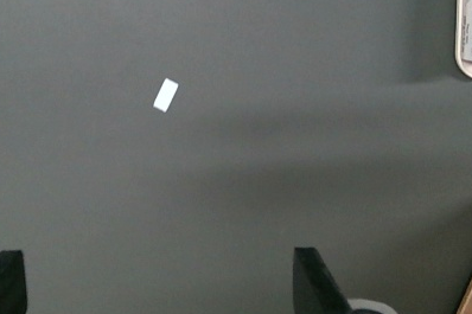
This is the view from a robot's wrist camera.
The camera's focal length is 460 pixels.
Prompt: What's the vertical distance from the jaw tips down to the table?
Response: 15.6 inches.

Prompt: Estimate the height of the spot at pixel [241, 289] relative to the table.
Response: 0.0 inches.

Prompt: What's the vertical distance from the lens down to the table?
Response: 21.6 inches.

